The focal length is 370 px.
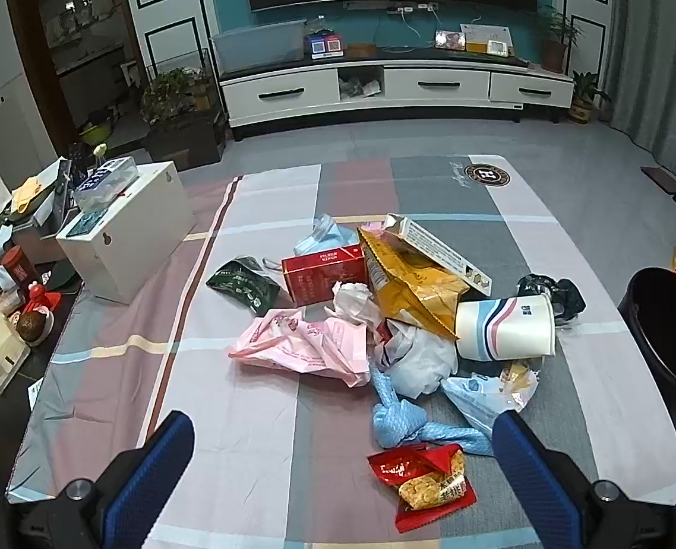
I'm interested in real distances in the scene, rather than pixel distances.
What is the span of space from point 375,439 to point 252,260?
244mm

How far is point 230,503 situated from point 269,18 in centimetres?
221.9

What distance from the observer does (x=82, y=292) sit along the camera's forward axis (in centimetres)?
46.5

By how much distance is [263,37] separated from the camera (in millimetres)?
1592

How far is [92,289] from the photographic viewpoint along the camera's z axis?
1.462 feet

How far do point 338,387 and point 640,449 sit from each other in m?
0.320

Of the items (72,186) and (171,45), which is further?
(171,45)

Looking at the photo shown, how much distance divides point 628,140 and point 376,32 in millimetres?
1863

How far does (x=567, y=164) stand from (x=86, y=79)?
3714mm

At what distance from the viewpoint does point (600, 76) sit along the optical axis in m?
1.847

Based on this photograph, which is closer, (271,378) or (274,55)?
(271,378)

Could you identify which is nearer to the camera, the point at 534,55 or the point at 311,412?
the point at 311,412

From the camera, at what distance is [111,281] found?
1.335 feet

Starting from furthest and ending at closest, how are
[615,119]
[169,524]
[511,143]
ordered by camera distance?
[615,119] > [511,143] > [169,524]

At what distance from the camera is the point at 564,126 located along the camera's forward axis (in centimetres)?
189.5

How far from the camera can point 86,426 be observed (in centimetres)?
30.9

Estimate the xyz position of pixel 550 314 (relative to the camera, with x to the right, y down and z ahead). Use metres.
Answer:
(0.177, 0.029, 0.265)

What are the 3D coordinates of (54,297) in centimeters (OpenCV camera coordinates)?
(-46.5, 2.4, 46.5)

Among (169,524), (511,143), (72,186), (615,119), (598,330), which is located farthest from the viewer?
(615,119)

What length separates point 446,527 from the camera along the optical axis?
22.8 centimetres

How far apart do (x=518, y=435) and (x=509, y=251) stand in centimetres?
40.8

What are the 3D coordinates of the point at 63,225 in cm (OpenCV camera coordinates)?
(-49.0, -10.2, 51.6)

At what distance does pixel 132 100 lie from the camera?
3.053 meters
